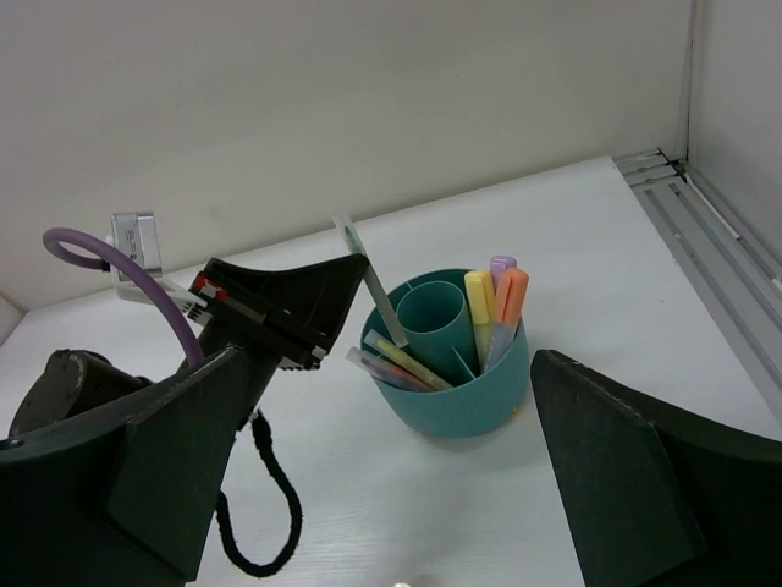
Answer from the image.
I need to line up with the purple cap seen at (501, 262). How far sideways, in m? 0.097 meters right.
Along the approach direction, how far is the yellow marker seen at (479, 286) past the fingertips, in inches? 7.3 inches.
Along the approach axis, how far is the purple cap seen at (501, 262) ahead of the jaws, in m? 0.208 meters.
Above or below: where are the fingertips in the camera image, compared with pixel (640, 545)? Above.
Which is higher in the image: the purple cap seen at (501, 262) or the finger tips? The purple cap seen at (501, 262).
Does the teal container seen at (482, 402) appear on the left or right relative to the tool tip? Right.
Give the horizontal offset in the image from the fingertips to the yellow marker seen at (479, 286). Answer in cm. 7.6 centimeters right.
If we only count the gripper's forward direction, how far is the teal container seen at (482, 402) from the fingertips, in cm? 10.9 centimeters.
